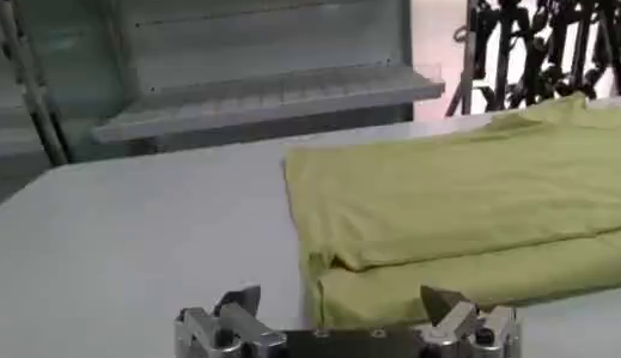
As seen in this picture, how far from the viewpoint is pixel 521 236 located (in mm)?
284

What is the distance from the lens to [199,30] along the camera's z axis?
1.26m

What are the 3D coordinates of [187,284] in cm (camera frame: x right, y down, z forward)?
(-8.7, 7.5, 27.8)

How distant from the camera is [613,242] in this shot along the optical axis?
0.872 ft

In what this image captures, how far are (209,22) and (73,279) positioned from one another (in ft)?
3.67

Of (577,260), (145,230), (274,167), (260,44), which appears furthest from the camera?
(260,44)

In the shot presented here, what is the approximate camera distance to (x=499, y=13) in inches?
44.69

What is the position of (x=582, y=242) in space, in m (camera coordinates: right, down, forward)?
(0.191, 0.045, 0.270)

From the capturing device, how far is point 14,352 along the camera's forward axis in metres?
0.24

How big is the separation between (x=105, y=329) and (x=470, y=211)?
0.28 meters

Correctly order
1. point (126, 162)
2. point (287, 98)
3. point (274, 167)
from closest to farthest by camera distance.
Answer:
point (274, 167) → point (126, 162) → point (287, 98)

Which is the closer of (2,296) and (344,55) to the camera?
(2,296)

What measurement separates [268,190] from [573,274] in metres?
0.27

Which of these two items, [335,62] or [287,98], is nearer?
[287,98]

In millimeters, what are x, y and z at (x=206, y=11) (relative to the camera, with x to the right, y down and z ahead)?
(-321, -516, 1247)

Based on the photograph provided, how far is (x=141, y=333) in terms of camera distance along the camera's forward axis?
238 millimetres

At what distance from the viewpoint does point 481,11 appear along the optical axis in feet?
3.92

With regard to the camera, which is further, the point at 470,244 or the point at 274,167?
the point at 274,167

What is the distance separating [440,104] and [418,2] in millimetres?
356

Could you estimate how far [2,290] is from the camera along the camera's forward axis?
0.30 meters

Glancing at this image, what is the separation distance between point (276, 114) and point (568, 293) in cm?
84.9

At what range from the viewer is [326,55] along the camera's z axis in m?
1.32

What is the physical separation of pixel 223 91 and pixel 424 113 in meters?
0.72
